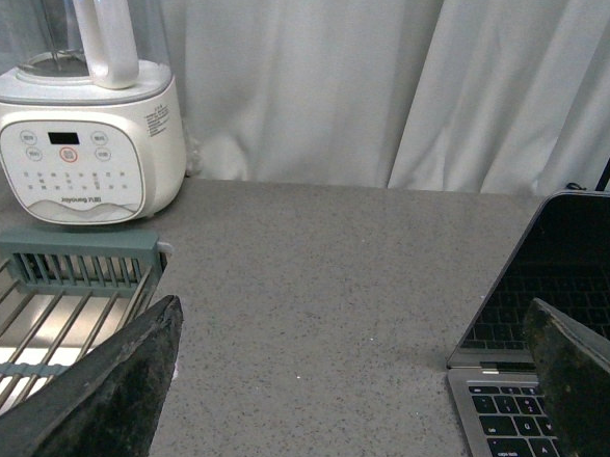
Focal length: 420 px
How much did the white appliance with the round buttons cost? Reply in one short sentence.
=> I can't tell its price from the photo.
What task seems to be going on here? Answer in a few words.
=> Unclear; nothing is being held yet
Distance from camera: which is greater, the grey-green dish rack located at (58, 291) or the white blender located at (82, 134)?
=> The grey-green dish rack
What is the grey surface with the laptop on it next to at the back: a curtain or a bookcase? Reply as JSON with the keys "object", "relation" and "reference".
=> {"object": "grey surface", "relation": "next to", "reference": "curtain"}
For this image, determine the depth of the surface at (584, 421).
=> Approx. 7.7 centimeters
